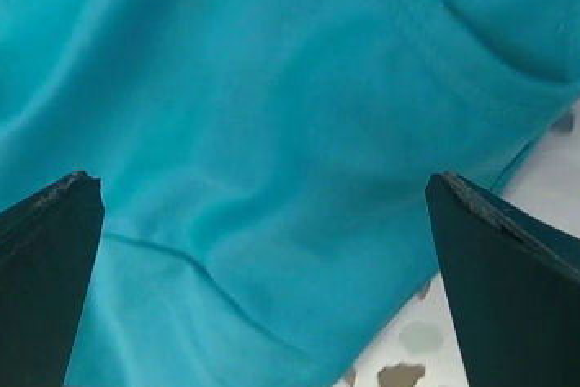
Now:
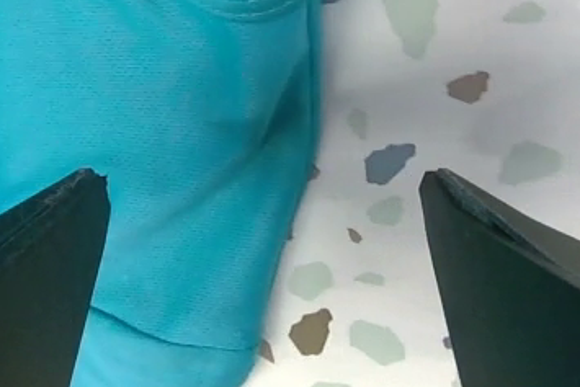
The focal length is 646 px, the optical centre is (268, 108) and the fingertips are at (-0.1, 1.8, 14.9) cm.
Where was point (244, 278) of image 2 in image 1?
[366, 311]
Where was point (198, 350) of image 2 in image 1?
[296, 353]
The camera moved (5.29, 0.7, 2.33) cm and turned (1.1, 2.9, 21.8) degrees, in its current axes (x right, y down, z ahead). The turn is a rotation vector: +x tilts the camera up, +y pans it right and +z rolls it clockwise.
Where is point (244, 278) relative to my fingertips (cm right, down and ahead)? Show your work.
Same point in image 1: (366, 311)
Lens distortion: small
Without the rotation = (366, 311) rotated by (-1.1, -2.9, -21.8) degrees = (404, 278)
Disparity in x = 404 − 244 = 160 px
Pixels from centre = 404 − 268 = 136 px
Depth = (focal length × move right − pixels from centre × move ahead) / disparity = (646 × 5.29 − 136 × 2.33) / 160 = (3417.34 − 316.88) / 160 = 3100.46 / 160 = 19.4 cm
Right of the camera = (x − centre x) × depth / focal length = (244 − 268) × 19.4 / 646 = -0.7 cm
Down from the camera = (y − centre y) × depth / focal length = (278 − 108) × 19.4 / 646 = 5.1 cm
From the fingertips = (right, down, depth) − fingertips = (-0.7, 5.1, 19.4) − (-0.1, 1.8, 14.9) = (-0.6, 3.3, 4.5) cm
Between the fingers? no
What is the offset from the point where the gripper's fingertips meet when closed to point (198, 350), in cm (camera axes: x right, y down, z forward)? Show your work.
Same point in image 1: (296, 353)
Lens distortion: small
Without the rotation = (296, 353) rotated by (-1.1, -2.9, -21.8) degrees = (356, 344)
Disparity in x = 356 − 198 = 158 px
Pixels from centre = 356 − 268 = 88 px
Depth = (focal length × move right − pixels from centre × move ahead) / disparity = (646 × 5.29 − 88 × 2.33) / 158 = (3417.34 − 205.04) / 158 = 3212.3 / 158 = 20.3 cm
Right of the camera = (x − centre x) × depth / focal length = (198 − 268) × 20.3 / 646 = -2.2 cm
Down from the camera = (y − centre y) × depth / focal length = (350 − 108) × 20.3 / 646 = 7.6 cm
From the fingertips = (right, down, depth) − fingertips = (-2.2, 7.6, 20.3) − (-0.1, 1.8, 14.9) = (-2.1, 5.8, 5.4) cm
Between the fingers? no
